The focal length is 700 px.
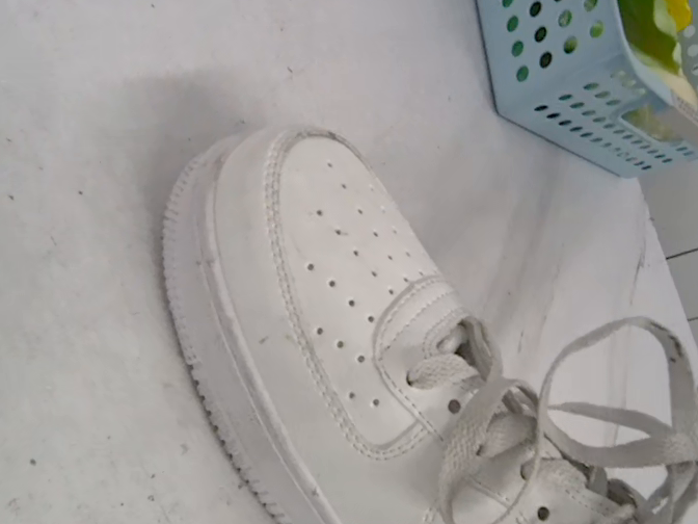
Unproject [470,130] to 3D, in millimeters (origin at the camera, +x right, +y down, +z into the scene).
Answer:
(68, -66, 387)

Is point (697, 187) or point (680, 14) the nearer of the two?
point (680, 14)

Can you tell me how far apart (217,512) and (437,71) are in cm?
25.0

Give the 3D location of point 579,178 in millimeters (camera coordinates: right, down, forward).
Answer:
(159, -52, 479)

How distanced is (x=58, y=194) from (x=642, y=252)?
1.475 ft

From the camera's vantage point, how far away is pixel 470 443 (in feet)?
0.634

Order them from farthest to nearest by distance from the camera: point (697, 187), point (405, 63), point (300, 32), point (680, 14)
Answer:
point (697, 187)
point (680, 14)
point (405, 63)
point (300, 32)

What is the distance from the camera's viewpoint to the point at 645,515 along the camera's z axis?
7.69 inches

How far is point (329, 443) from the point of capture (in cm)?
19.8

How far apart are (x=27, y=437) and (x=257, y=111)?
141 millimetres

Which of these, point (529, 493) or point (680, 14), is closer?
point (529, 493)

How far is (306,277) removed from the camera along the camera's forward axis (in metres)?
0.198

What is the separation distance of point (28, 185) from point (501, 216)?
0.256m

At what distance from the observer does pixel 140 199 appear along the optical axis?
8.81 inches

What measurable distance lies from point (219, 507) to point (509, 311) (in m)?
0.206

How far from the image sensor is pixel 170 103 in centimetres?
24.3

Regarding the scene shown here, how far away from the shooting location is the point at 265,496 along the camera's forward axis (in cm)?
21.8

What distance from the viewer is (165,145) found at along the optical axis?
0.775 ft

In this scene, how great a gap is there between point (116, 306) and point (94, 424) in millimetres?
33

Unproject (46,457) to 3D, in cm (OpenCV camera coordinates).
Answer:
(-7.8, 4.8, 18.1)

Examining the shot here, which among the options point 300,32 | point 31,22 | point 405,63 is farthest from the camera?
point 405,63

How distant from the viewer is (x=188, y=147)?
243mm
